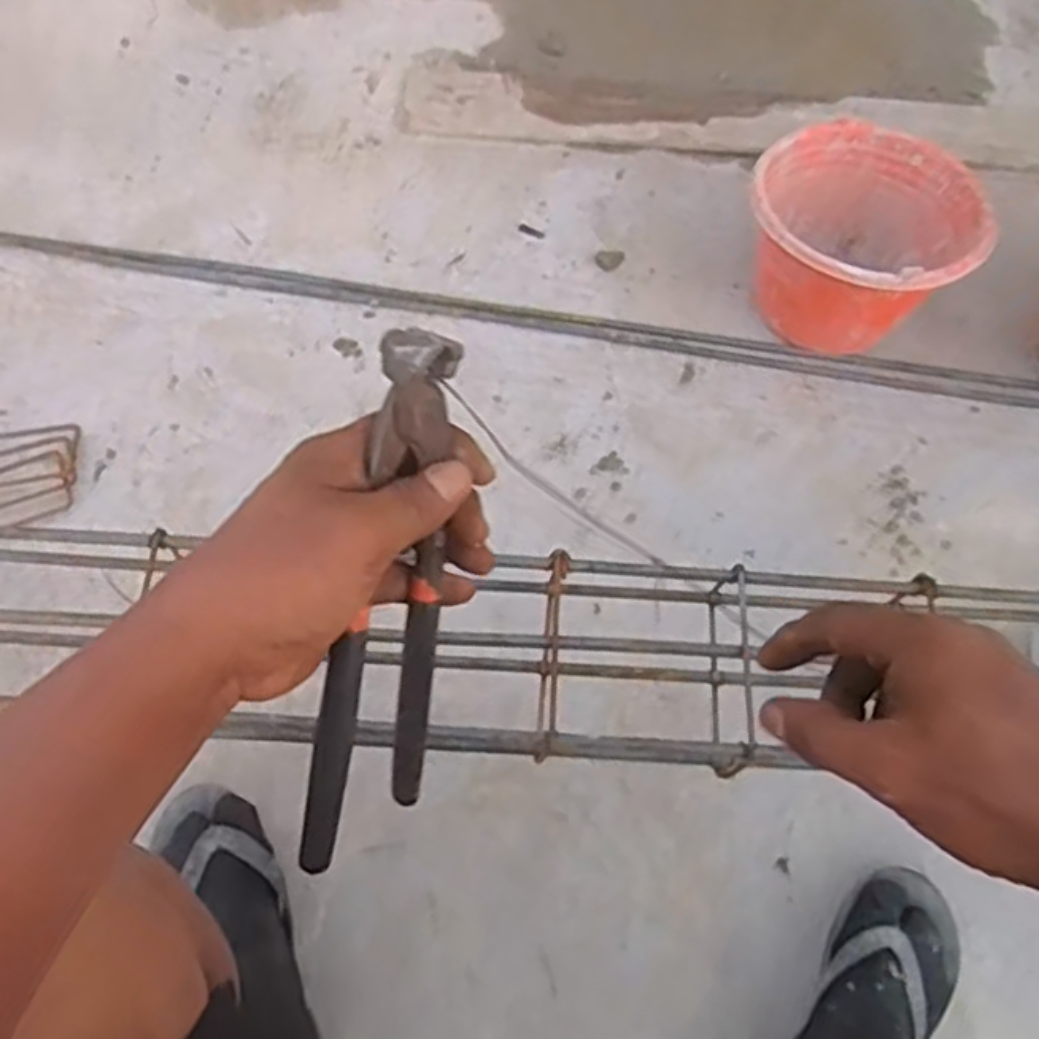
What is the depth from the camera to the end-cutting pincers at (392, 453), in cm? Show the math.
Edge pixels: (392, 328), (326, 869)
Physical size parallel to the image plane ≈ 22.0 cm
Size in pixels = √((392 - 326)² + (869 - 328)²) = 545 px
Focal length ≈ 920 px
Depth = focal length × physical size / size in pixels = 920 × 22.0 / 545 = 37.1 cm
